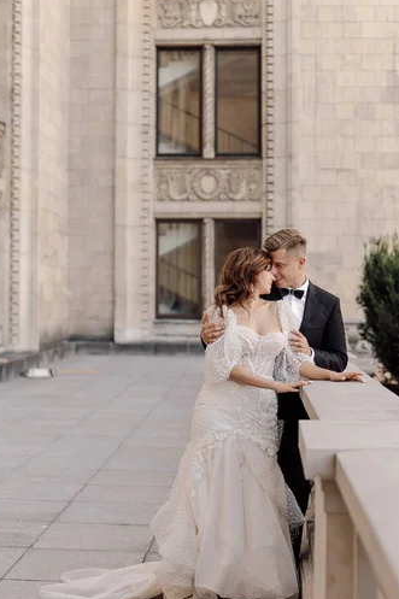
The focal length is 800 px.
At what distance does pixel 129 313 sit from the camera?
20685 mm

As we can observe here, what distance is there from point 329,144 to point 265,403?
17057 mm

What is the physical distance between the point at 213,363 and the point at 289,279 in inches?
31.7

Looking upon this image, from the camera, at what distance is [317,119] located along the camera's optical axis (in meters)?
20.4

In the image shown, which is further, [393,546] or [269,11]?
[269,11]

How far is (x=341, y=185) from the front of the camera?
67.1 feet

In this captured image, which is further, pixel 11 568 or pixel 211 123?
pixel 211 123

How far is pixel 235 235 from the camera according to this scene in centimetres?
2124

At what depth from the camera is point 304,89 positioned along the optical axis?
2043 centimetres

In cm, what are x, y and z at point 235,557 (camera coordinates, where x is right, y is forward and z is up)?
(18, 402, -129)

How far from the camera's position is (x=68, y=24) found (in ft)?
67.3

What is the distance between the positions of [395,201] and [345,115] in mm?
2587

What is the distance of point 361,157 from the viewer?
20.4 m

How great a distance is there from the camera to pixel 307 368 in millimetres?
4468

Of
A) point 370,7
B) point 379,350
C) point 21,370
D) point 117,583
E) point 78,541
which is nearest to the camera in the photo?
point 117,583

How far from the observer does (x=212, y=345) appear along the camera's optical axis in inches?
170

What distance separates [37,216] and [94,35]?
5864mm

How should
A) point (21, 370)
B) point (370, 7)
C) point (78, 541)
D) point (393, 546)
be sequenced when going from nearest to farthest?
1. point (393, 546)
2. point (78, 541)
3. point (21, 370)
4. point (370, 7)

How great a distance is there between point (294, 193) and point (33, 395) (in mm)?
9883

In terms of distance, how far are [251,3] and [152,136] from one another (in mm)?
4347

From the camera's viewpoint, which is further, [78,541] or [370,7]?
[370,7]

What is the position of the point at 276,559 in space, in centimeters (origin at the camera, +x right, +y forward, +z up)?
(39, 403, -131)

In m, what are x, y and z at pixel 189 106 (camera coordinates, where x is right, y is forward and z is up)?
(-0.26, 21.11, 5.13)
